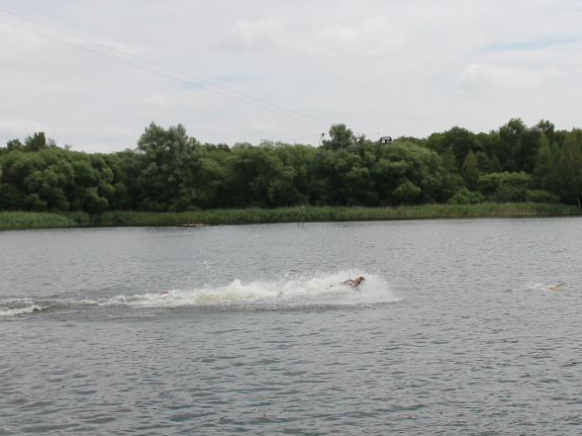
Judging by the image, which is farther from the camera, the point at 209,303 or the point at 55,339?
the point at 209,303

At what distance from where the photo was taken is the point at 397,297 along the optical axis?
2926 centimetres

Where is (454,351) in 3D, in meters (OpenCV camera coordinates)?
(4.07, 3.33, 19.37)

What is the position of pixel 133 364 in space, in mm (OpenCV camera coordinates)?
(-3798, 3540, 18932)

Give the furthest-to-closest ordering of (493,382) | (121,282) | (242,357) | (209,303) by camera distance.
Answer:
(121,282)
(209,303)
(242,357)
(493,382)

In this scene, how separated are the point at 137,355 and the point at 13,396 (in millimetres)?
4370

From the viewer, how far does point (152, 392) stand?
16135mm

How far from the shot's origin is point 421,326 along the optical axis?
2300 centimetres

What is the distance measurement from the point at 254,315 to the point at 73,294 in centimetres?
964

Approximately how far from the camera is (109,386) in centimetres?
1679

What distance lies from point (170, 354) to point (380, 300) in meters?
10.6

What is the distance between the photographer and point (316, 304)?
90.8ft

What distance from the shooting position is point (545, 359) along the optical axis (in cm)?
1837

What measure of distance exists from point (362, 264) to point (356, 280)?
11.8 meters

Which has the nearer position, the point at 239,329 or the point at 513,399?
the point at 513,399

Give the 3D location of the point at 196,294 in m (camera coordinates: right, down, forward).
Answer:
(-3.59, 2.92, 29.90)

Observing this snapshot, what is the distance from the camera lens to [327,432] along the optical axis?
43.3ft

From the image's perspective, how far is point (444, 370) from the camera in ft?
57.1

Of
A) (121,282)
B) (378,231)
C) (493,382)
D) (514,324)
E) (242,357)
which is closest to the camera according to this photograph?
(493,382)

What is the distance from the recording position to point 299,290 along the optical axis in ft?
102

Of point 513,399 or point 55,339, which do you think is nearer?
point 513,399

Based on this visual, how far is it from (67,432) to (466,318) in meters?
14.1

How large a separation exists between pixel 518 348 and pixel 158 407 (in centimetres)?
949
